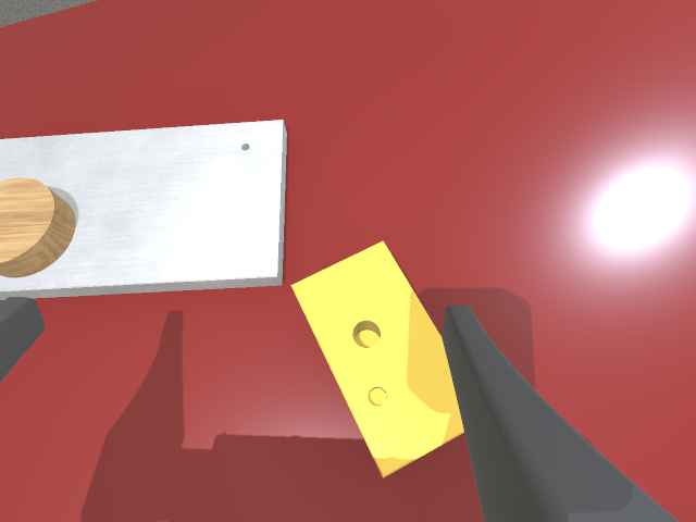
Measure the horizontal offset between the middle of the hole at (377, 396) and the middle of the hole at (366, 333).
21 mm
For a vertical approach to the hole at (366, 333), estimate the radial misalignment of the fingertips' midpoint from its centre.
32 mm
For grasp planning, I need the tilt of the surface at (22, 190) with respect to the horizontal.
0 degrees
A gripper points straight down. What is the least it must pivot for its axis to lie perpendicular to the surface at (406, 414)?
0 degrees
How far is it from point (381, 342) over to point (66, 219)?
146 mm
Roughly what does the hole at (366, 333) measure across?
10 mm
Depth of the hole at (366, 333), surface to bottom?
13 mm
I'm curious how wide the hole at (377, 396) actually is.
6 mm
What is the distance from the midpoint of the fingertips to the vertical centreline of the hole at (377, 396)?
38 mm
